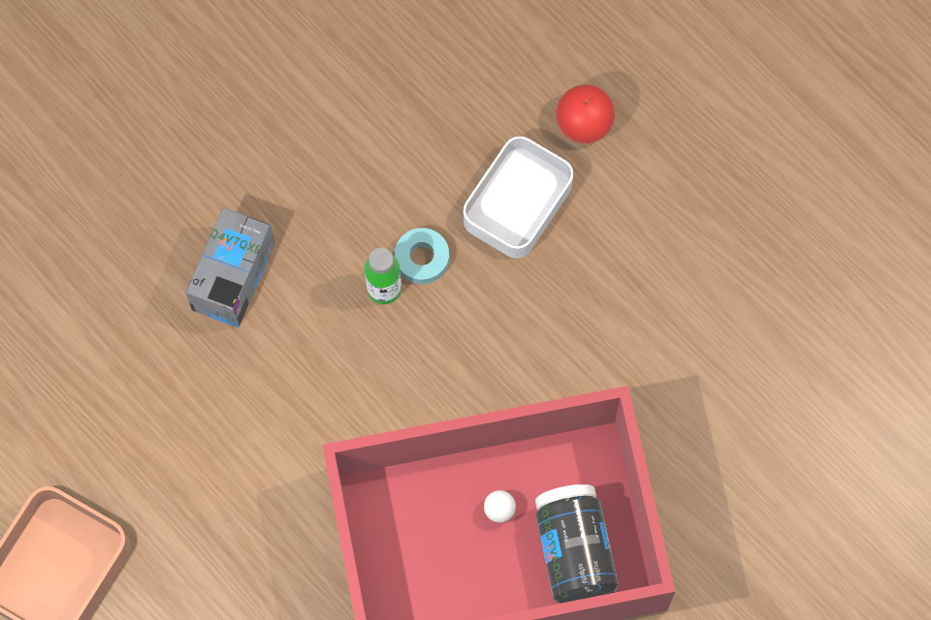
**Question:** Estimate depth: the box at <230, 267>.
**Answer:** 303 cm

**Question:** If I'm looking through this camera, how far away is the bottle at <382, 276>?
**Answer:** 301 cm

**Question:** how far away is pixel <918, 157> from the camera in this shot
**Answer:** 315 cm

**Question:** What's the distance from my viewpoint to the ball at <499, 506>?
**Answer:** 297 cm

